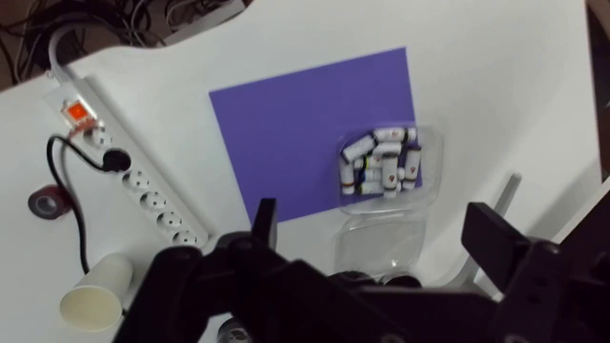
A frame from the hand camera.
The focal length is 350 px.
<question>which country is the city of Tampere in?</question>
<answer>Finland</answer>
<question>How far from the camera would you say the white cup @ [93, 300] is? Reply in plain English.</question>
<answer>Maybe 54.2 centimetres.</answer>
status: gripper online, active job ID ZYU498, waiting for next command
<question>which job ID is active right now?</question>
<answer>The active job ID is ZYU498.</answer>
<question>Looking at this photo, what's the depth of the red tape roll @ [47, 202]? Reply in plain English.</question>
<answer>Roughly 55.0 centimetres.</answer>
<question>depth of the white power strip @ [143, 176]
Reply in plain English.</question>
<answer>Maybe 55.1 centimetres.</answer>
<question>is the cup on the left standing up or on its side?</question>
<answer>The cup is lying on its side.</answer>
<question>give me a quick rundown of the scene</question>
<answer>A dark gripper reaches in from the bottom over a white table. A purple sheet lies in the middle, with an open clear plastic container of small white cylindrical items partly on it. A power strip, a roll of tape and a white cup are on the left.</answer>
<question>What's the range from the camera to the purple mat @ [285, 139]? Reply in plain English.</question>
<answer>Its depth is about 58.7 centimetres.</answer>
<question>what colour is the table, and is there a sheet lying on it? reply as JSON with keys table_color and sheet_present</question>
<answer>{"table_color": "white", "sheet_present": true}</answer>
